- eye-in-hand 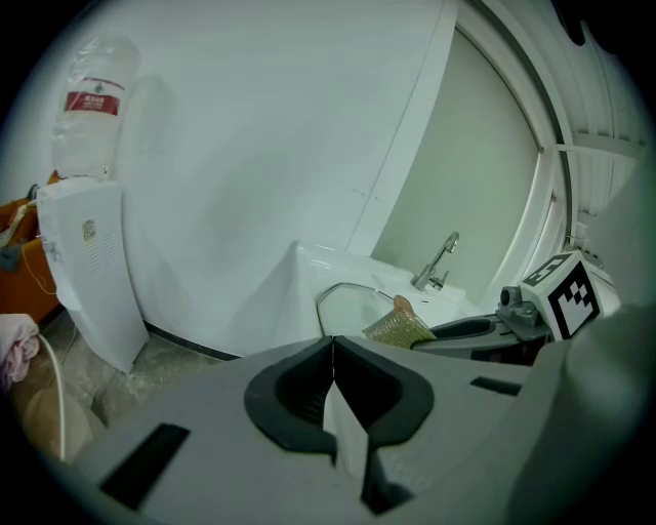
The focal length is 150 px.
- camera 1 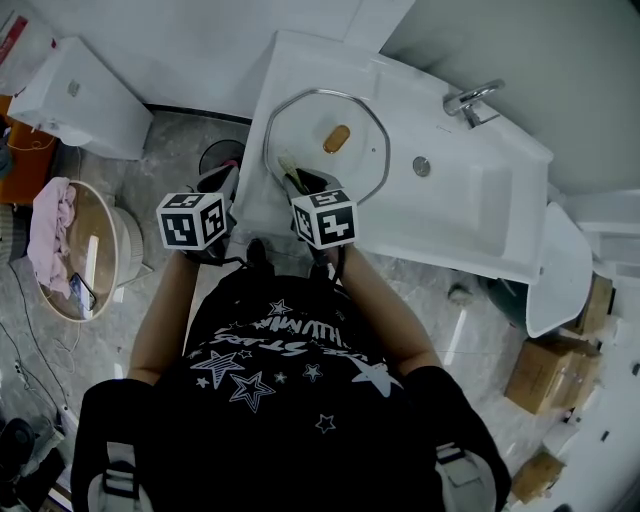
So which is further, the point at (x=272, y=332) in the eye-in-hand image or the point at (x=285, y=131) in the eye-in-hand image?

The point at (x=272, y=332) in the eye-in-hand image.

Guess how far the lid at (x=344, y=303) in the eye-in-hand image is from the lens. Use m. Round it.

0.34 meters.

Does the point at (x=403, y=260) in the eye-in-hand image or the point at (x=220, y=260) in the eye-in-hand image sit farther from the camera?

The point at (x=403, y=260) in the eye-in-hand image.

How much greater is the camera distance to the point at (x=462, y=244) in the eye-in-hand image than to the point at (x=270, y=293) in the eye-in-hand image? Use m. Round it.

0.24 meters.

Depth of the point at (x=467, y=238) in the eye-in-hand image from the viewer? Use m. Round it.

0.78 meters.

